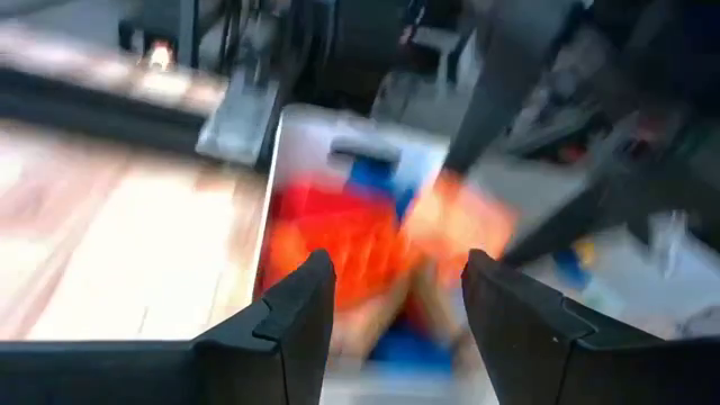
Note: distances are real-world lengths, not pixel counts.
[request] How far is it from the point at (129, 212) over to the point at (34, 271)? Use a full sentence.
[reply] The distance from the point at (129, 212) to the point at (34, 271) is 0.064 metres.
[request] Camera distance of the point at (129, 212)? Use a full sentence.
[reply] The camera is separated from the point at (129, 212) by 0.247 metres.
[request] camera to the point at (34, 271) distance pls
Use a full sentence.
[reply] The range from the camera to the point at (34, 271) is 0.193 metres.
